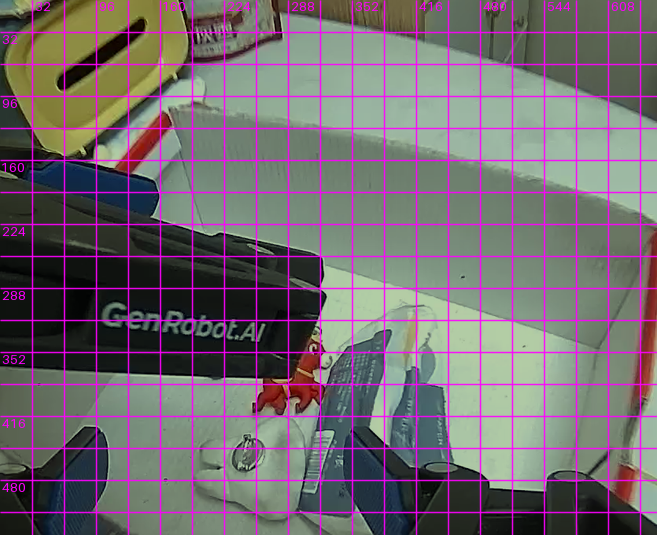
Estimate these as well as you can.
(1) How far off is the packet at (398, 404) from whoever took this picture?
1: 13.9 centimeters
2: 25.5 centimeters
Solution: 2: 25.5 centimeters
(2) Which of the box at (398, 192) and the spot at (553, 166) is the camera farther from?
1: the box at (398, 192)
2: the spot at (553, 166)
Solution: 2: the spot at (553, 166)
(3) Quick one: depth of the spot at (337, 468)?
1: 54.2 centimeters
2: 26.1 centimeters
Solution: 2: 26.1 centimeters
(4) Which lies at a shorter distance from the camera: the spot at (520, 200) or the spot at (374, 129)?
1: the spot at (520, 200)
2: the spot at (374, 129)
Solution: 1: the spot at (520, 200)
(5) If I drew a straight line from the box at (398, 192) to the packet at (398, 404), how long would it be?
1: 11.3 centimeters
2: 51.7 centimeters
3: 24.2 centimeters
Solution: 1: 11.3 centimeters
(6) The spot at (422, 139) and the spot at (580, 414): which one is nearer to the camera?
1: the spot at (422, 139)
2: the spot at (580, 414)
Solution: 2: the spot at (580, 414)
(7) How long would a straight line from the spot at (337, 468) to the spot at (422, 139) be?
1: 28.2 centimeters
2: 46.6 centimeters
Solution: 1: 28.2 centimeters
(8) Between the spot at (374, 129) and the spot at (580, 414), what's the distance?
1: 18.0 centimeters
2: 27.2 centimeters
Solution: 2: 27.2 centimeters
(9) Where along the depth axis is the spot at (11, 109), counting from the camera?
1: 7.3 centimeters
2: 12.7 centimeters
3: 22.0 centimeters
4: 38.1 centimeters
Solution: 4: 38.1 centimeters
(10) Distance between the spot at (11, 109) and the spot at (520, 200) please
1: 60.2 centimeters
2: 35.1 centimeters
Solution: 2: 35.1 centimeters
